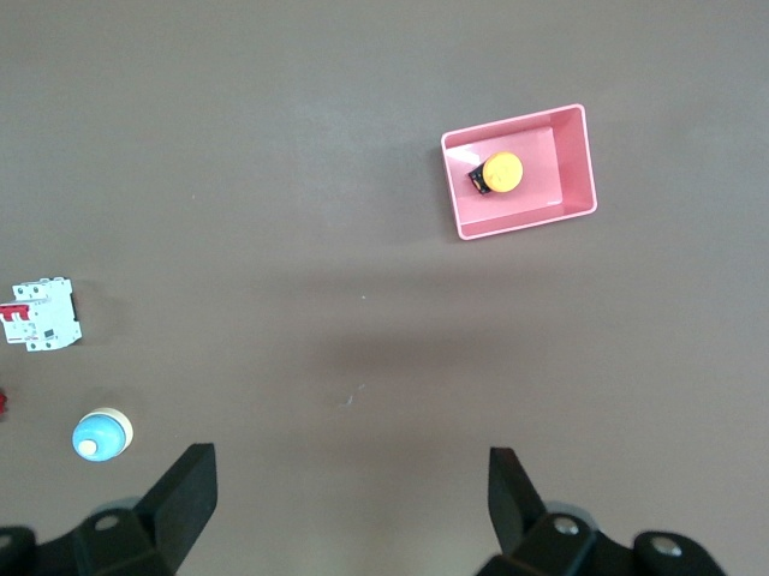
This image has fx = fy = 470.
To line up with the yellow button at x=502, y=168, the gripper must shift right.
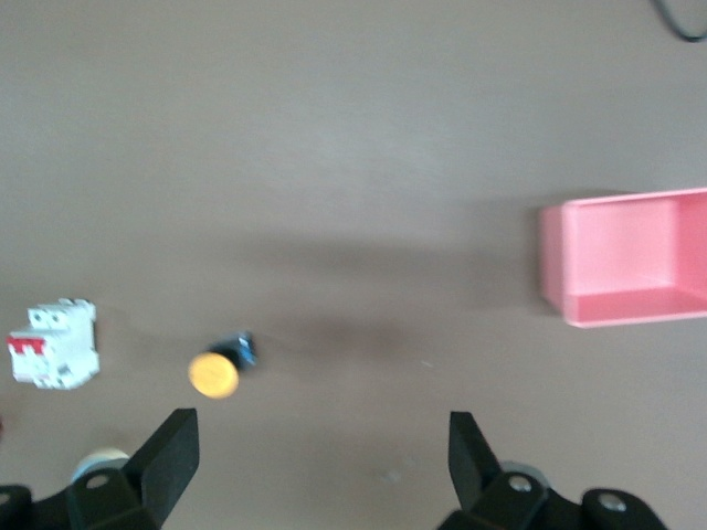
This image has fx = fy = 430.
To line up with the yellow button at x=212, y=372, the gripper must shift left.
